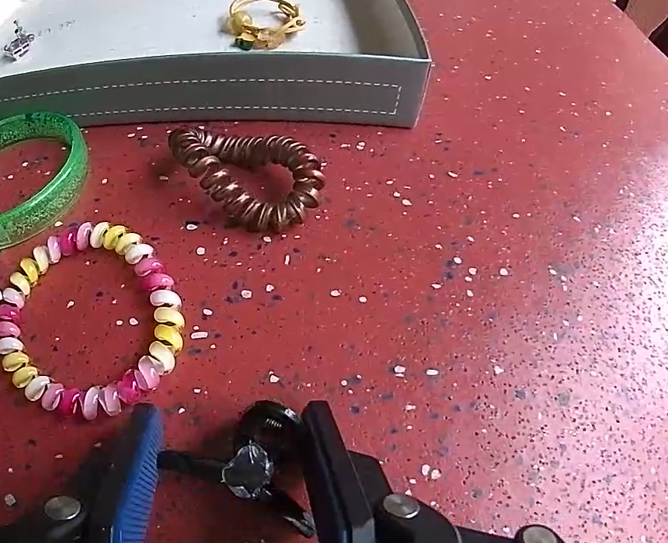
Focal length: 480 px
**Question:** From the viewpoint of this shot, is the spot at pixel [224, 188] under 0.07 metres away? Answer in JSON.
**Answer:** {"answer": false}

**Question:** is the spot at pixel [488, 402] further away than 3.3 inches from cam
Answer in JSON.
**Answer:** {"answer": true}

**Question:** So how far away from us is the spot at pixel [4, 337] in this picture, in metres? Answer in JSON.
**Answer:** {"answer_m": 0.122}

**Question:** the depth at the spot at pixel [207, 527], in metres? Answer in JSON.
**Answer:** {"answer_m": 0.109}

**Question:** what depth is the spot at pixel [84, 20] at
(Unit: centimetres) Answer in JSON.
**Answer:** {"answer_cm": 25.7}

